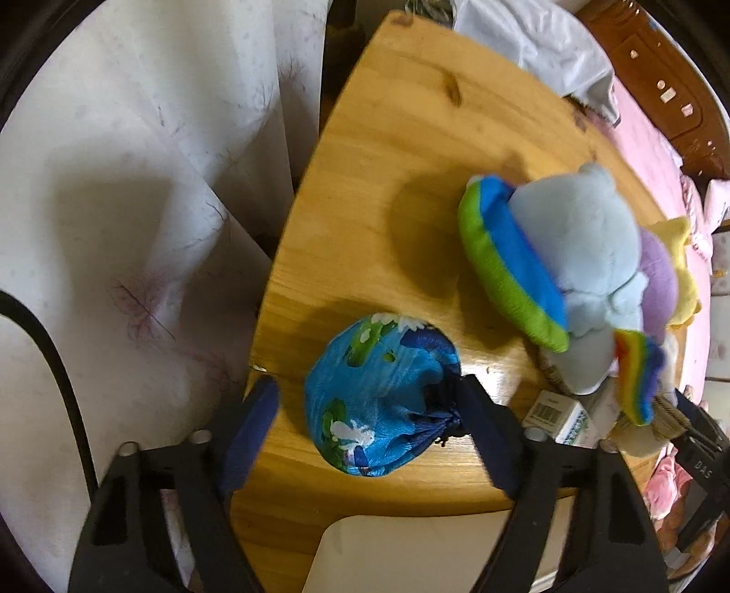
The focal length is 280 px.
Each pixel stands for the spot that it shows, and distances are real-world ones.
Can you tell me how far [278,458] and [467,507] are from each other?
4.89 inches

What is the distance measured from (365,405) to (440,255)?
0.081 metres

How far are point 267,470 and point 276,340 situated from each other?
0.210 ft

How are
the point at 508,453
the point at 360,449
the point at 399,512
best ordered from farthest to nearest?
the point at 399,512, the point at 360,449, the point at 508,453

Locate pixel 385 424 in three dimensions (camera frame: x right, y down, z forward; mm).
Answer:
(8, 41, 89)

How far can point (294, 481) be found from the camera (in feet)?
0.372

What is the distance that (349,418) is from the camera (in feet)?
0.293

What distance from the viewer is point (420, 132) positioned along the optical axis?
0.133 meters

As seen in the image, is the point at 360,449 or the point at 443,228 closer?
the point at 360,449

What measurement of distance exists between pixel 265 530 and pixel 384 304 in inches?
5.40

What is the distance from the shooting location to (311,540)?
11.3cm

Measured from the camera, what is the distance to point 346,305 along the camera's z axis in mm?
121

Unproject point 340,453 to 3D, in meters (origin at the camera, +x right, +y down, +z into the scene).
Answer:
(-0.008, 0.052, 0.089)

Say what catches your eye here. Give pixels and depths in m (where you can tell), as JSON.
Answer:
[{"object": "white tray", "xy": [411, 552]}, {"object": "small box", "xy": [561, 415]}, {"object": "light blue rainbow pony", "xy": [575, 256]}, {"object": "blue earth-print drawstring pouch", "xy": [379, 392], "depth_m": 0.091}]

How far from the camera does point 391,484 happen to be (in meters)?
0.125

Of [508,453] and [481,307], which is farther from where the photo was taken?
[481,307]

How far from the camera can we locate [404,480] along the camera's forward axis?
0.126 m

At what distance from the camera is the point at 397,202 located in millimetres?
128
